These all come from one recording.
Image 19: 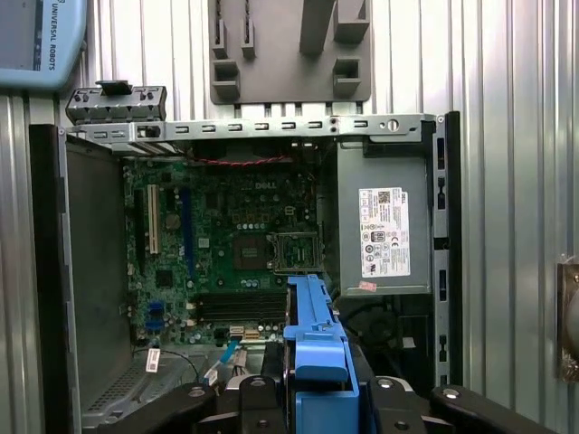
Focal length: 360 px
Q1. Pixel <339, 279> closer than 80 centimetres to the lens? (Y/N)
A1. Y.

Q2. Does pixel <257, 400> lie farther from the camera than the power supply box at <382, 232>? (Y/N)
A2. N.

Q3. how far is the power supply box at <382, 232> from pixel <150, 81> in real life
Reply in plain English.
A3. Close to 35.8 centimetres.

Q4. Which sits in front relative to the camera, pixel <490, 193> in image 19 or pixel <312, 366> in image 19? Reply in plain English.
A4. Pixel <312, 366> in image 19.

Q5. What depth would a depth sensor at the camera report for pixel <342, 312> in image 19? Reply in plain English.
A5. Around 46.4 centimetres.

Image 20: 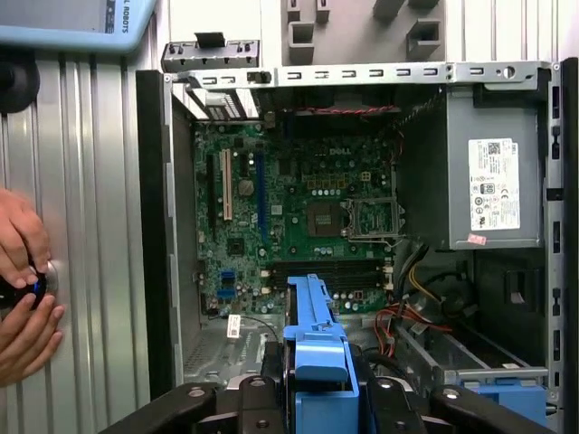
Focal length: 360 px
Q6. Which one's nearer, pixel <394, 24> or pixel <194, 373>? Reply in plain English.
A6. Pixel <194, 373> is nearer the lens.

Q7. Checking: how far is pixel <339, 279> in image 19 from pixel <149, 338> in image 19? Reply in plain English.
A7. My estimate is 28.1 centimetres.

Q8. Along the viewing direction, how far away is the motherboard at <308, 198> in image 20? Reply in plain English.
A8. Estimated at 44.4 centimetres.

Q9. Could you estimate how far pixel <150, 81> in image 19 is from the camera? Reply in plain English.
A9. That's 46.2 centimetres.

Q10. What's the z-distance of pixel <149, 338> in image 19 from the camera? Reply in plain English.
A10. Close to 45.5 centimetres.

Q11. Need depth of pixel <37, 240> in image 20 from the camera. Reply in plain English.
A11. Estimated at 43.5 centimetres.

